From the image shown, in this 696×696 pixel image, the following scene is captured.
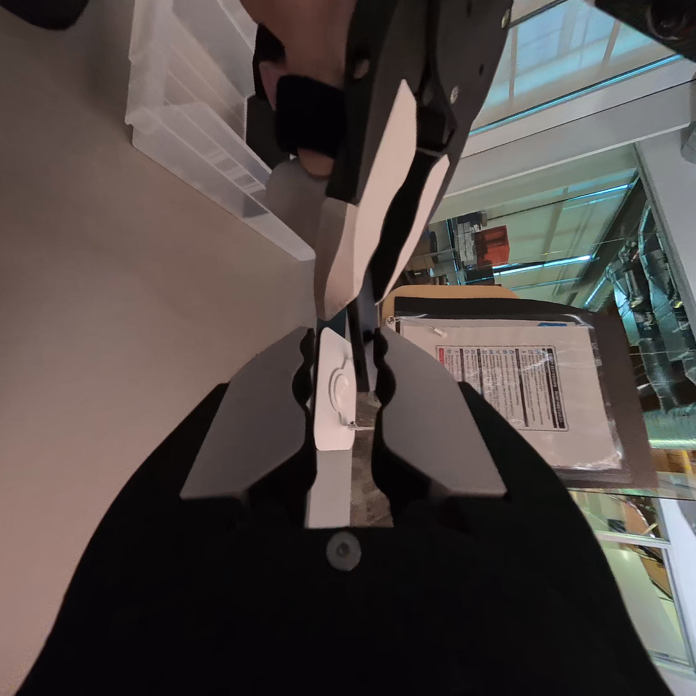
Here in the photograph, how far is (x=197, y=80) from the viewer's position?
1.107ft

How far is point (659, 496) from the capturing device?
2.632m

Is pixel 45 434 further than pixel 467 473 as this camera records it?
Yes

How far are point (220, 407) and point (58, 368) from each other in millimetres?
206

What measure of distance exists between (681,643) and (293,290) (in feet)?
15.302

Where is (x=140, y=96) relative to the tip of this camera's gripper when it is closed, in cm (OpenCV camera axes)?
(-16.4, -19.3, 8.7)

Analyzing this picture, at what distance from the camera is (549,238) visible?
173.52 inches

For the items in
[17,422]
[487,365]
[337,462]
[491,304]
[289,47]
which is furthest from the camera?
[337,462]

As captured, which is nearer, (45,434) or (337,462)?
(45,434)

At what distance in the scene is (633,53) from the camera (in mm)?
2297

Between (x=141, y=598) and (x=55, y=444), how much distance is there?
9.13 inches

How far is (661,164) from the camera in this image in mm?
2423

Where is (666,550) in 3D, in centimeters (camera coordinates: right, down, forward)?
(293.6, 186.5, 269.5)

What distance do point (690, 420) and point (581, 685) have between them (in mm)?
4464

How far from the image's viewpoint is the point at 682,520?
2.692 meters

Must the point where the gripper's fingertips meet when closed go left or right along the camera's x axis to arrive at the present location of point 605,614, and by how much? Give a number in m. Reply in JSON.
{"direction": "right", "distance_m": 0.042}

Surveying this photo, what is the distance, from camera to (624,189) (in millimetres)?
3484

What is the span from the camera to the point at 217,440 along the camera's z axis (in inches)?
2.95

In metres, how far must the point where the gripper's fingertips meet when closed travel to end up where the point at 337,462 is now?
0.475

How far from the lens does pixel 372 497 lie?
2600mm

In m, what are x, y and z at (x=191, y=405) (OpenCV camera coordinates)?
(-0.158, 0.058, 0.295)

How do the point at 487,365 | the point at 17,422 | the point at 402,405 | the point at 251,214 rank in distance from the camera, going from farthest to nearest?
the point at 487,365, the point at 251,214, the point at 17,422, the point at 402,405

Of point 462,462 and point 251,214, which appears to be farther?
point 251,214

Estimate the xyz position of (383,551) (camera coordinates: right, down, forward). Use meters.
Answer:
(0.006, 0.035, 0.050)

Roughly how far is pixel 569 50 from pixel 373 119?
3.600 meters

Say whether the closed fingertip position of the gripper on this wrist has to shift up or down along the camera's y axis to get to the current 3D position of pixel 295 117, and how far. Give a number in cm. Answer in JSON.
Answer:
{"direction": "up", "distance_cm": 8.1}
